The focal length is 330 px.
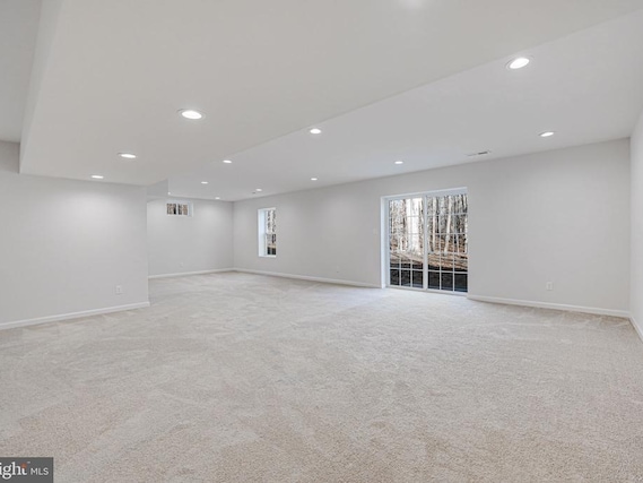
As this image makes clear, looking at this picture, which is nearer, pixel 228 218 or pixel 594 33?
pixel 594 33

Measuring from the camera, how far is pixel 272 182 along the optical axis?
25.9 ft

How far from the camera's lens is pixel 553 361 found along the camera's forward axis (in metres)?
2.97

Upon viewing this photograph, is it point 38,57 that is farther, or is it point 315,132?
point 315,132

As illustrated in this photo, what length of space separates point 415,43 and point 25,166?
4964 mm

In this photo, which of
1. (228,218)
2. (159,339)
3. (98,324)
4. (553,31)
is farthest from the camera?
(228,218)

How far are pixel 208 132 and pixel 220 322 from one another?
2.74m

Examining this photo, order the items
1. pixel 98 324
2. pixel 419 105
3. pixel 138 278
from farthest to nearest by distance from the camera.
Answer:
1. pixel 138 278
2. pixel 98 324
3. pixel 419 105

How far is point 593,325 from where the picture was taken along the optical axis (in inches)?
159

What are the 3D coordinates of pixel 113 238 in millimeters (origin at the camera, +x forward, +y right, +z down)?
(5606, -3426, -55)

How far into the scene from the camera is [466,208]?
619cm

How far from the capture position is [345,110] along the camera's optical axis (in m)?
2.47

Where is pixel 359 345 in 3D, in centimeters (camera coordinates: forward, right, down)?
(356, 43, 113)

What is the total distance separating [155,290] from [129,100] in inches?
250

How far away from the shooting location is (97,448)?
76.5 inches

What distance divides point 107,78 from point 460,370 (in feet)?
11.0

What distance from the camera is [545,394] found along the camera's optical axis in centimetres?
238

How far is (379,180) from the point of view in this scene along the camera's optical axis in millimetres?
7367

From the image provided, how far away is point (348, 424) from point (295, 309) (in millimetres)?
3372

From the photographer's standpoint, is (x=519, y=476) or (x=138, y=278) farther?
(x=138, y=278)

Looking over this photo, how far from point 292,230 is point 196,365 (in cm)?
659

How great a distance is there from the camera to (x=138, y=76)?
1.93 m

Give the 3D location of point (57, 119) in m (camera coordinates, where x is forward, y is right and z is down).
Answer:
(2.62, -2.02, -0.94)
